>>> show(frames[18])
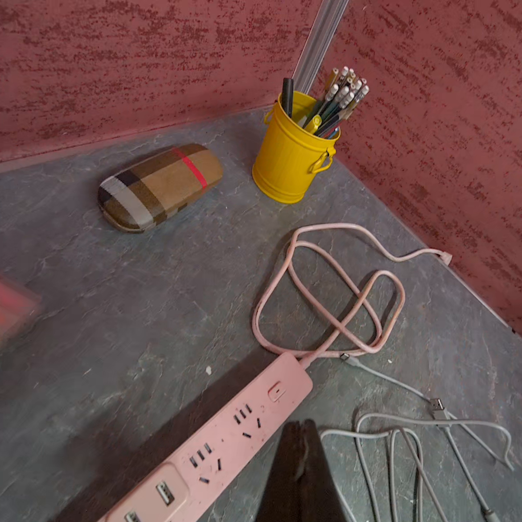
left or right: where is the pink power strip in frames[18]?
left
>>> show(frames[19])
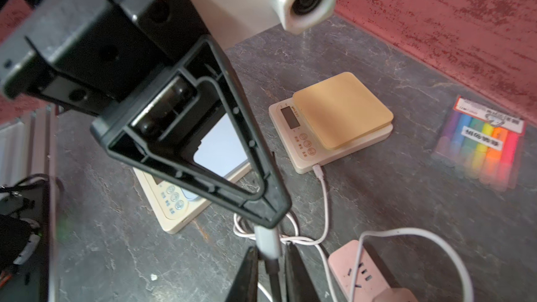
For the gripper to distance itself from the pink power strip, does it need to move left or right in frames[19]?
left
